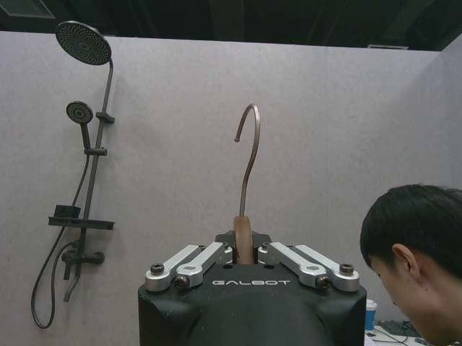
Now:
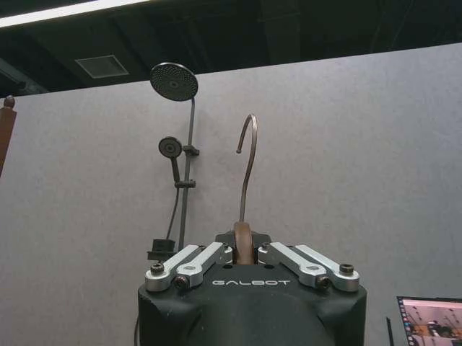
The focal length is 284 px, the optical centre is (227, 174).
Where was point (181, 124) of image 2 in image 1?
[97, 88]
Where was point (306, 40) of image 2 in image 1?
[250, 16]
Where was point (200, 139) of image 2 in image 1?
[116, 107]
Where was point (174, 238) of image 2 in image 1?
[80, 205]
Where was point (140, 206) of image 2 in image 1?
[46, 170]
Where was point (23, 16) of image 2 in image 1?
out of view
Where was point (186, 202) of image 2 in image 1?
[95, 170]
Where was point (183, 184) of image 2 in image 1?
[94, 152]
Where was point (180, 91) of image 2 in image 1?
[92, 54]
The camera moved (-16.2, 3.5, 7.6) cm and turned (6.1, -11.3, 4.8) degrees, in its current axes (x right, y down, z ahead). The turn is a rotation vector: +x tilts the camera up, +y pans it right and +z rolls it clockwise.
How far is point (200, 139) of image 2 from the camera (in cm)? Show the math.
Match in image 1: (116, 107)
Lens distortion: small
Corrected for the turn = (116, 107) rotated by (-6.1, 11.3, -4.8) degrees = (174, 148)
Shift in x = 174 - 200 = -26 px
Pixels from centre = 174 - 227 = -53 px
Depth = (focal length * move right - pixels from centre * move ahead) / shift = (284 * (-16.2) - (-53) * 7.6) / (-26) = (-4600.8 - (-402.8)) / (-26) = -4198 / (-26) = 161.5 cm
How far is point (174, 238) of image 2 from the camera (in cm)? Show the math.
Match in image 1: (80, 205)
Lens distortion: small
Corrected for the turn = (80, 205) rotated by (-6.1, 11.3, -4.8) degrees = (147, 242)
Shift in x = 147 - 174 = -27 px
Pixels from centre = 147 - 227 = -80 px
Depth = (focal length * move right - pixels from centre * move ahead) / shift = (284 * (-16.2) - (-80) * 7.6) / (-27) = (-4600.8 - (-608)) / (-27) = -3992.8 / (-27) = 147.9 cm
